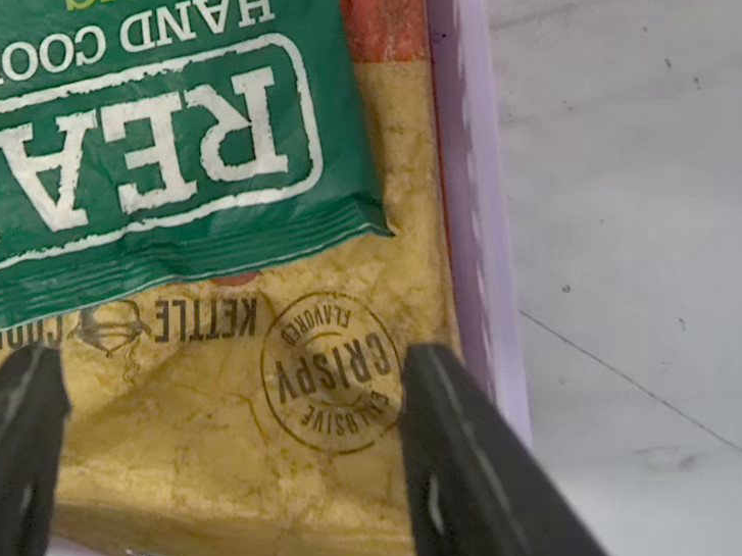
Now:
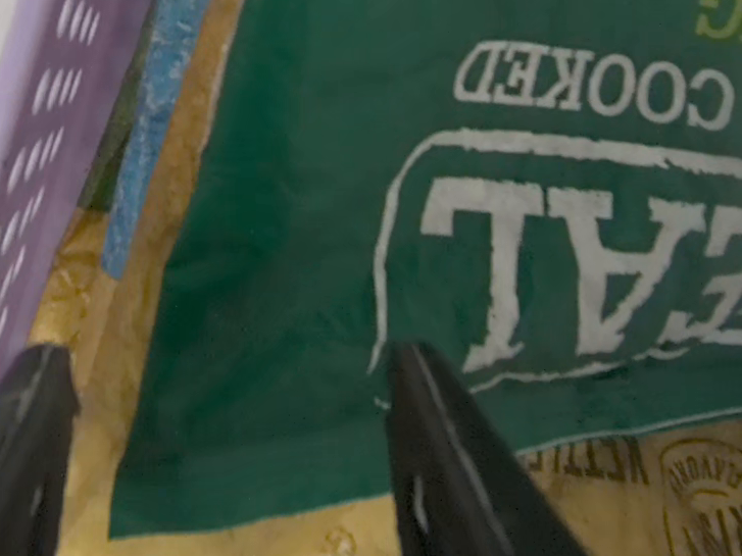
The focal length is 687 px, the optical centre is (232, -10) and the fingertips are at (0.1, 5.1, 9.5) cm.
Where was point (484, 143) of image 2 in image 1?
out of view
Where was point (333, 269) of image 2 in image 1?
out of view
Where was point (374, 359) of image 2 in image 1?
out of view
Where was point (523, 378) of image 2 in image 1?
[34, 256]
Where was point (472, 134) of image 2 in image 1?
out of view
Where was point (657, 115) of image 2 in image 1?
[57, 67]
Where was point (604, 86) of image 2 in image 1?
[14, 63]
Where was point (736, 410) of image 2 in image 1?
[290, 255]
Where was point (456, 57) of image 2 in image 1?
out of view
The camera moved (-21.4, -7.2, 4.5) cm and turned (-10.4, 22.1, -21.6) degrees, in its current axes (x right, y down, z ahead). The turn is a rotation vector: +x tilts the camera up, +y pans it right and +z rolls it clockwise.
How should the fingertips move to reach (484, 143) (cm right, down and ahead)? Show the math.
In image 1: out of view, so can't triangulate
Estimated depth ~ 12.7 cm
Right of the camera ~ 4.7 cm
Down from the camera ~ 2.6 cm
From the fingertips = (right, down, depth) - fingertips = (4.7, 2.6, 12.7) - (0.1, 5.1, 9.5) = (4.6, -2.5, 3.2) cm
If I closed now, would that point be between the fingertips? no
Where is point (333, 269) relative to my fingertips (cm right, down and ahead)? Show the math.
In image 1: out of view, so can't triangulate
Estimated depth ~ 11.9 cm
Right of the camera ~ 1.8 cm
Down from the camera ~ 4.5 cm
From the fingertips = (right, down, depth) - fingertips = (1.8, 4.5, 11.9) - (0.1, 5.1, 9.5) = (1.7, -0.6, 2.4) cm
If I closed now, would that point be between the fingertips? no
